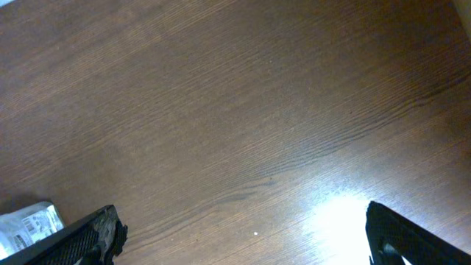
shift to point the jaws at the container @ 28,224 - left by 26.1 centimeters, down by 16.1 centimeters
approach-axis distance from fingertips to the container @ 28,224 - 15.0 centimeters
